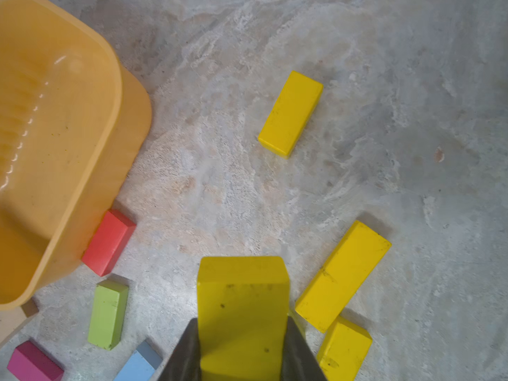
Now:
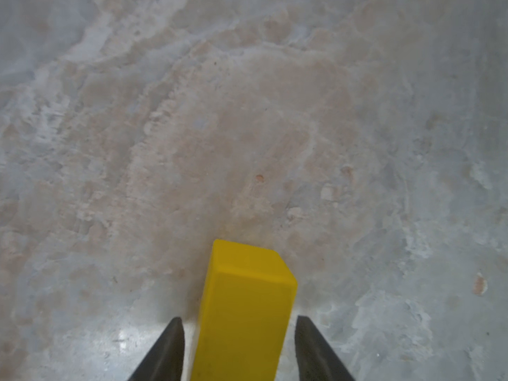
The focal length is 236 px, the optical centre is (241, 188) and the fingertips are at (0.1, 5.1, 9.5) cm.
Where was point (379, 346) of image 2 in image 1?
[363, 171]
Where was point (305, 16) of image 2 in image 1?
out of view
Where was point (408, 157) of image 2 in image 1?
[403, 68]
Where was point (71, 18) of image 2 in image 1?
out of view
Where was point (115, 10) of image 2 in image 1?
out of view
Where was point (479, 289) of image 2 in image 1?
[438, 158]
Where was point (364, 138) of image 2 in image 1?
[379, 53]
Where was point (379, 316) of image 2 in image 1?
[367, 153]
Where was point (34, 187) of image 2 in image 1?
[228, 46]
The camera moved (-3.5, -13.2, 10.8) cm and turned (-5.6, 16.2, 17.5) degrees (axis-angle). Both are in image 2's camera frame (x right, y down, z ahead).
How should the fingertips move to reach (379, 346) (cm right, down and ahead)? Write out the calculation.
Match in image 1: (363, 171)
Lens distortion: small
Corrected for the turn = (363, 171) rotated by (5.6, -16.2, -17.5) degrees = (277, 127)
Parallax in y = 127 - 346 = -219 px
Pixels from centre = 127 - 188 = -61 px
Depth = (focal length · move down - pixels from centre · move ahead) / parallax = (236 · (-13.2) - (-61) · 10.8) / (-219) = (-3115.2 - (-658.8)) / (-219) = -2456.4 / (-219) = 11.2 cm
Right of the camera ≈ 6.6 cm
Down from the camera ≈ 7.0 cm
Offset = (right, down, depth) - fingertips = (6.6, 7.0, 11.2) - (0.1, 5.1, 9.5) = (6.5, 1.9, 1.7) cm
Between the fingers? no
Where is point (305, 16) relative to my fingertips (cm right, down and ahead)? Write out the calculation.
Match in image 1: out of view, so can't triangulate
Depth ≈ 9.8 cm
Right of the camera ≈ 2.7 cm
Down from the camera ≈ -6.7 cm
Offset = (right, down, depth) - fingertips = (2.7, -6.7, 9.8) - (0.1, 5.1, 9.5) = (2.6, -11.8, 0.3) cm
Between the fingers? no
